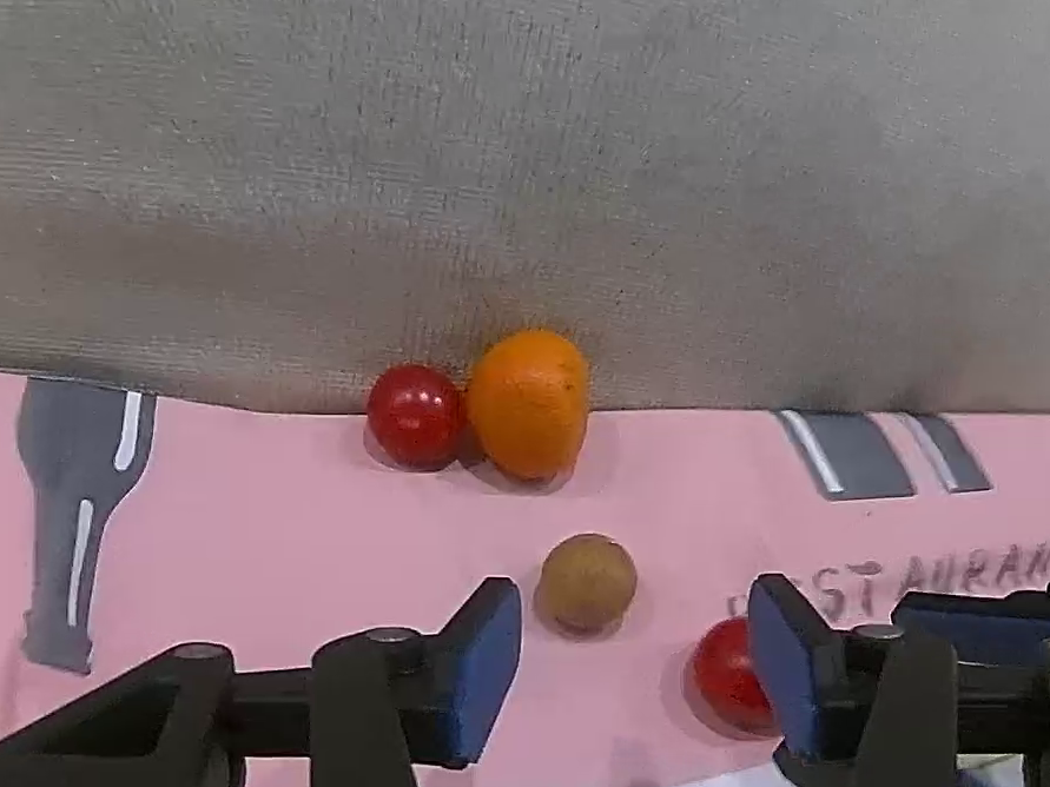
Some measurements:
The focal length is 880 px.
Find the real distance, not the image one, between the grey sofa backrest at (514, 14) and the small brown round fruit at (587, 582). Answer in m. -> 0.152 metres
Can the hand, opened 0.016 metres, get around the small brown round fruit? Reply YES or NO. -> NO
The small brown round fruit — depth? Answer in m. -> 0.226 metres
depth from camera for the grey sofa backrest
Answer in m. -> 0.218 metres
